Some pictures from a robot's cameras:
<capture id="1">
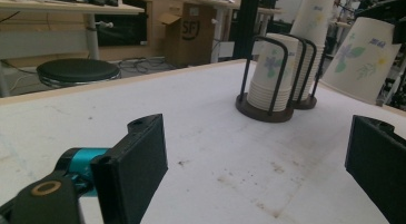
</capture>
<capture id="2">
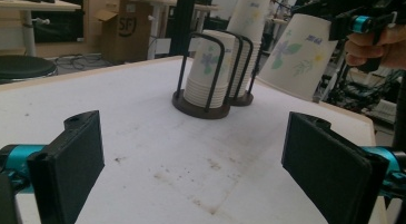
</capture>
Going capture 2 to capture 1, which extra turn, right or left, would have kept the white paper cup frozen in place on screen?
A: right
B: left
A: right
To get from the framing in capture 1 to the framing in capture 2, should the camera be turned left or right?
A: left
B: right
B: right
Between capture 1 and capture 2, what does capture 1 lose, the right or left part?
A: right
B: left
A: right
